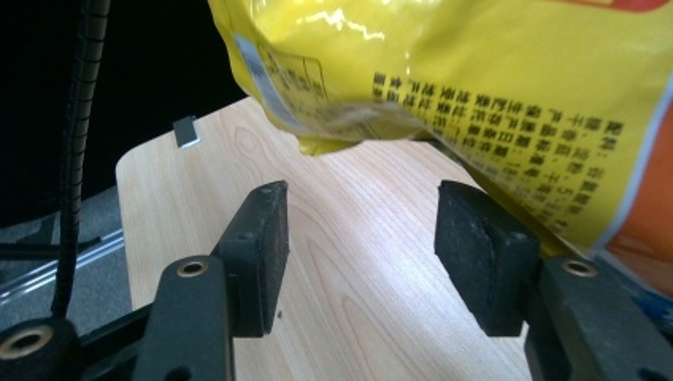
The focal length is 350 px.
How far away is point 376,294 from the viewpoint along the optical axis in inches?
8.28

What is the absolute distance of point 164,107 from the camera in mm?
1008

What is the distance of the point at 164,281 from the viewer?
0.07 m

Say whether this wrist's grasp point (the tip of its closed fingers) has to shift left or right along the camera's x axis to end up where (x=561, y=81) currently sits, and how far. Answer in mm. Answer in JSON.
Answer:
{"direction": "right", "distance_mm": 36}

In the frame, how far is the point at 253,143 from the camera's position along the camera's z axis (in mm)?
329

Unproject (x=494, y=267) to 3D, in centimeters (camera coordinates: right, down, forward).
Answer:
(3.3, 1.6, 7.2)

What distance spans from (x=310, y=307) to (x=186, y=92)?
95.8 centimetres

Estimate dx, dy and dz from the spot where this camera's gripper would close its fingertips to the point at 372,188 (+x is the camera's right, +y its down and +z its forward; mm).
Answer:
(19, -8, 155)

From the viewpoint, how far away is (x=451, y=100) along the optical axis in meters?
0.08

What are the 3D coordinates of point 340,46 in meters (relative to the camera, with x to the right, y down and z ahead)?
(0.001, -0.033, 0.080)

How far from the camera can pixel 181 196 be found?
0.30 meters

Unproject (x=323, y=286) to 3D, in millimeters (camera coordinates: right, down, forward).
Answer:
(-8, 61, 220)

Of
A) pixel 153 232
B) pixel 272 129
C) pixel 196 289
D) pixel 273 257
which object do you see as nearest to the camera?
pixel 196 289

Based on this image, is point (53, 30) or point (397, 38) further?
point (53, 30)

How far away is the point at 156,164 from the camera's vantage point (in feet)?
1.10

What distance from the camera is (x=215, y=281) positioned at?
6.5 centimetres

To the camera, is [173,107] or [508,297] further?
[173,107]

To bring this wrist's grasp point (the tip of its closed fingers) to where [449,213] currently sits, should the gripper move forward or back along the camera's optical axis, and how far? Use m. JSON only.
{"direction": "back", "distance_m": 0.020}

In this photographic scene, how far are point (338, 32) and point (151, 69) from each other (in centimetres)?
102.7

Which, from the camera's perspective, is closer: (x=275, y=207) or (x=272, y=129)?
(x=275, y=207)

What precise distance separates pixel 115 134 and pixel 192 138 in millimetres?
866

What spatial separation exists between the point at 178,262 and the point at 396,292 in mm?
161

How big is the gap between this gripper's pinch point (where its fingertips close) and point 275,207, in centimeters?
3.3

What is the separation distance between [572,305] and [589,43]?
0.158ft

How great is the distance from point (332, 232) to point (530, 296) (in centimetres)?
18.2

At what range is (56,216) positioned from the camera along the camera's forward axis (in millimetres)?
1228

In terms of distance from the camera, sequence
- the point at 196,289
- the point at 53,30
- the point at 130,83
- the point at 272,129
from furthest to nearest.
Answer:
the point at 130,83, the point at 53,30, the point at 272,129, the point at 196,289
